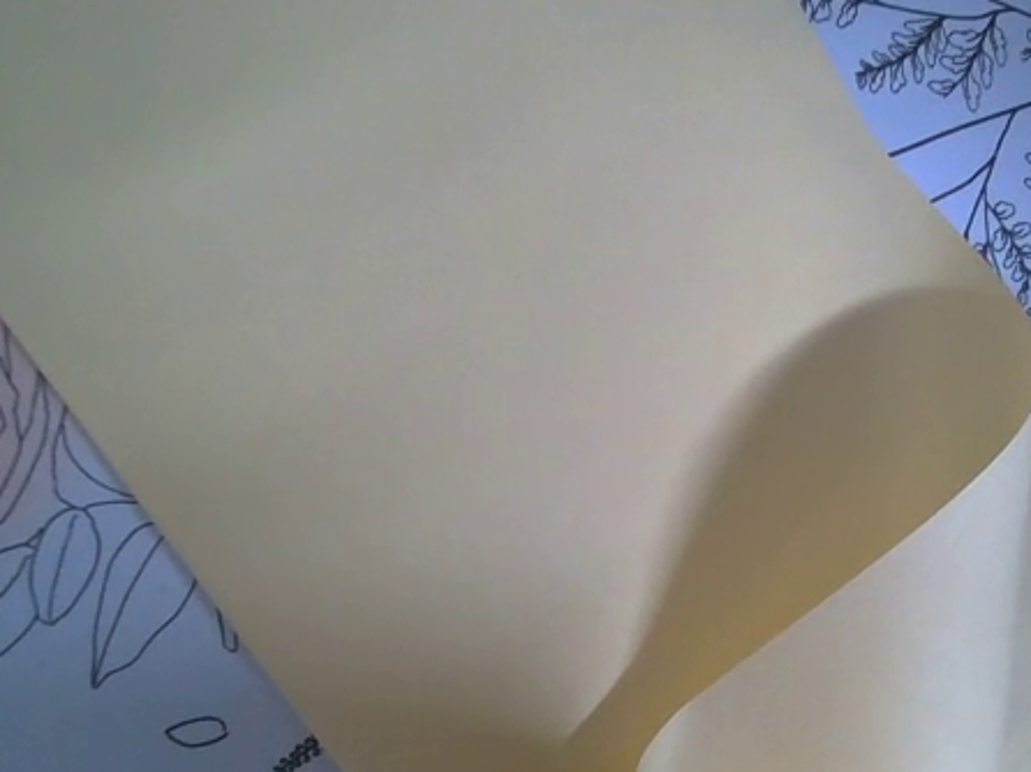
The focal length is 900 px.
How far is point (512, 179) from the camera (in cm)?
10.2
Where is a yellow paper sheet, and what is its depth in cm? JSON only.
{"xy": [502, 310], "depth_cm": 10.1}
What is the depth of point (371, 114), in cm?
9.7
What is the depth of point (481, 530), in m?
0.100
